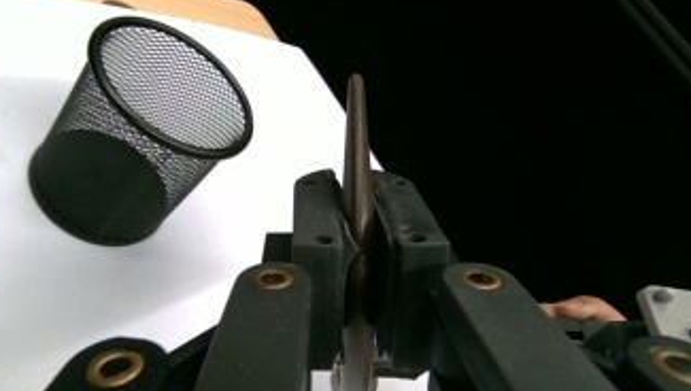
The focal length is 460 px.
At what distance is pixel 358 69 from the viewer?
1.359 meters

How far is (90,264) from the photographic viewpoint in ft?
0.816

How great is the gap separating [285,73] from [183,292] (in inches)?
13.45

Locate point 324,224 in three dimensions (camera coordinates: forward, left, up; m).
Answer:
(0.092, 0.004, -0.006)

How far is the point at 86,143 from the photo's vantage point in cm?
21.7

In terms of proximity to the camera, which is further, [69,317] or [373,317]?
[69,317]

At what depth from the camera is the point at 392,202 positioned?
0.336 ft

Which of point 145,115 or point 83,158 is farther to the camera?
point 145,115

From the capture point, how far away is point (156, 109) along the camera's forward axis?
285mm

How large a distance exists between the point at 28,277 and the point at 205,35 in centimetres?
32.0

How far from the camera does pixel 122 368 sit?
0.058m

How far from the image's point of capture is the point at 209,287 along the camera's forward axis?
0.299 metres

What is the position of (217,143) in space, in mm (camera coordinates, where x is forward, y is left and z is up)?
(272, 76, 31)

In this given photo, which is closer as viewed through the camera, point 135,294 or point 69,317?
point 69,317

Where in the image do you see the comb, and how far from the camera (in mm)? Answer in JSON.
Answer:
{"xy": [358, 232], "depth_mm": 97}

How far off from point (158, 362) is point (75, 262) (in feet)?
0.737

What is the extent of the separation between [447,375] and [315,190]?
0.173 ft

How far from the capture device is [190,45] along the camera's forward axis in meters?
0.261
